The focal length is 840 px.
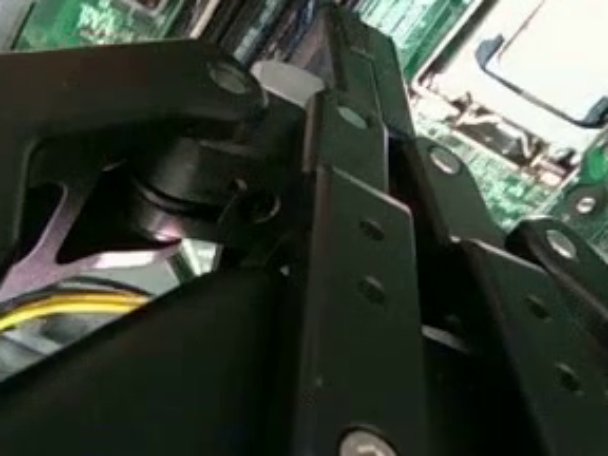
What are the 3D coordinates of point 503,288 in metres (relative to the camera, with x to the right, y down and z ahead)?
(0.023, 0.007, 0.099)

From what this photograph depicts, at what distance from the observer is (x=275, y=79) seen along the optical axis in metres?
0.137

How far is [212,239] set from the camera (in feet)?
0.382

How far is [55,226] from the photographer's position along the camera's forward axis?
0.102 metres

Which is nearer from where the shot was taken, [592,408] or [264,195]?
[592,408]

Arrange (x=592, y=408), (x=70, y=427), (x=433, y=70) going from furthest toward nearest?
1. (x=433, y=70)
2. (x=592, y=408)
3. (x=70, y=427)

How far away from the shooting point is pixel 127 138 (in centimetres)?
10.2

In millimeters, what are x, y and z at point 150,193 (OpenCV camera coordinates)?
(-21, -5, 113)

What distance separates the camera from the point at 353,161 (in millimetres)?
113

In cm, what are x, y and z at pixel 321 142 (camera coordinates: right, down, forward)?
(0.2, -1.2, 11.3)

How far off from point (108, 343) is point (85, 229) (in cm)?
3.8

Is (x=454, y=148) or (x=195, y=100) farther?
(x=454, y=148)

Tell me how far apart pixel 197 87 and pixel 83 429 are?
5.7cm

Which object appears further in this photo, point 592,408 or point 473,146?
point 473,146

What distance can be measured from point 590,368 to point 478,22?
12.4cm

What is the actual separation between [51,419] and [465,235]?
6.5cm

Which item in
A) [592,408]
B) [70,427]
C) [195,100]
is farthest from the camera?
[195,100]

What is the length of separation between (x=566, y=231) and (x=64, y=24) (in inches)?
5.38

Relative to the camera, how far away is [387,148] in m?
0.123

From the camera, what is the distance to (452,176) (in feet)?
0.425

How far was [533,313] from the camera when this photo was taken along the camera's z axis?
0.324 feet

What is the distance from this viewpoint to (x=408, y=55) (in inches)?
8.23
